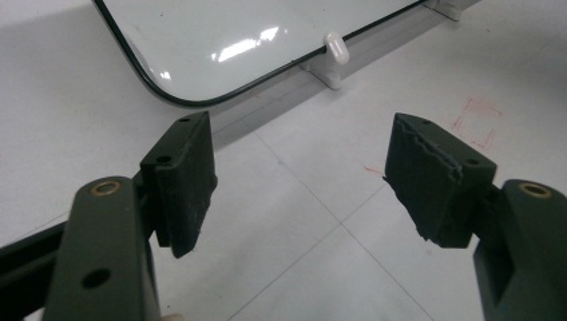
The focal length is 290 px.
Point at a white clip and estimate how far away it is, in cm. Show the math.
Position in the image: (324, 64)
Edges: (319, 78), (344, 43)
Apparent size = sqrt((344 - 319)**2 + (78 - 43)**2) = 43 px
True size ~ 3.1 cm
Depth = focal length * true size / apparent size = 290 * 3.1 / 43 = 20.9 cm
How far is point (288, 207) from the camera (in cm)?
15.9
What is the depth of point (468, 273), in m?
0.146
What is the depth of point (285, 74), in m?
0.222
